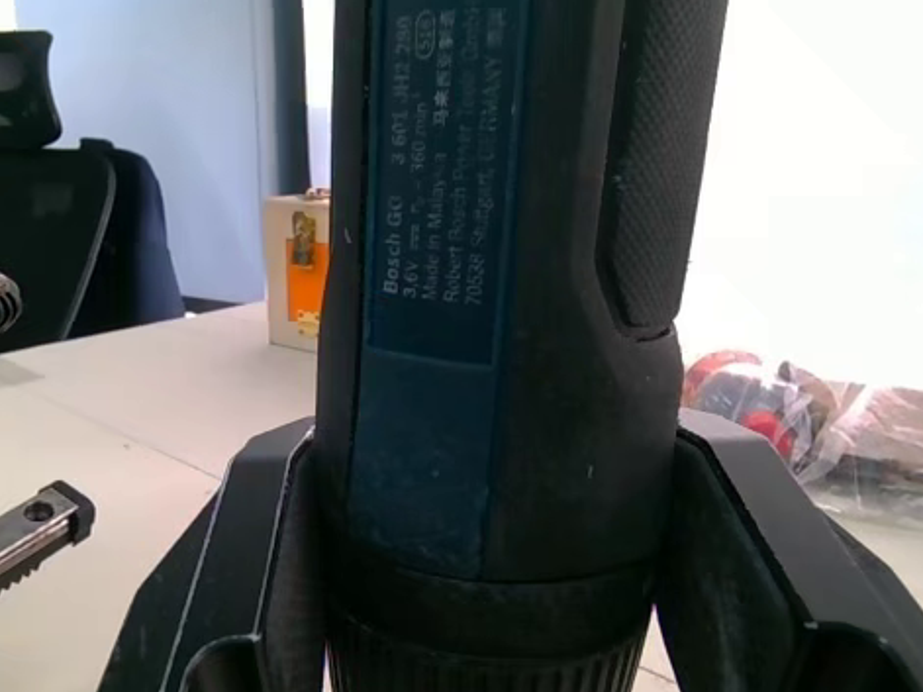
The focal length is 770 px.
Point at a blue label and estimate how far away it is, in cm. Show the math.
Position in the image: (451, 2)
Endpoints: (373, 144), (514, 155)
Apparent size = √((514 - 373)² + (155 - 144)²) = 141 px
Actual size ≈ 1.2 cm
Depth = focal length × actual size / apparent size = 770 × 1.2 / 141 = 6.6 cm
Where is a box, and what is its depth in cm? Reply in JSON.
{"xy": [294, 224], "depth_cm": 67.4}
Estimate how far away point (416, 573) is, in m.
0.074
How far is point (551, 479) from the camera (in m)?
0.070
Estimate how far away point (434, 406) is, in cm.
7.0
